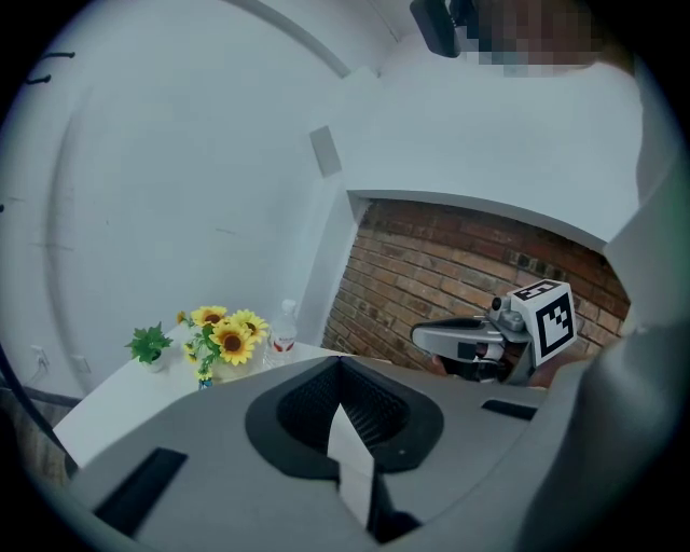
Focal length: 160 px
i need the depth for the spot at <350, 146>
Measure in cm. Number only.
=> 65.9
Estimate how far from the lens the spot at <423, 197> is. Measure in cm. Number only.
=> 53.7
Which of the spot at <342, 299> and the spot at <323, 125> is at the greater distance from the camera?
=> spot at <342, 299>
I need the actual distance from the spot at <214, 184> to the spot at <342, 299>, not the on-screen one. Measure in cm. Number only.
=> 77.7
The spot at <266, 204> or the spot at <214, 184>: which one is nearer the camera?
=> spot at <214, 184>
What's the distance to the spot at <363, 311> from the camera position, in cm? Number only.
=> 76.5
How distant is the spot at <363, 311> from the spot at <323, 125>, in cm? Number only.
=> 87.0
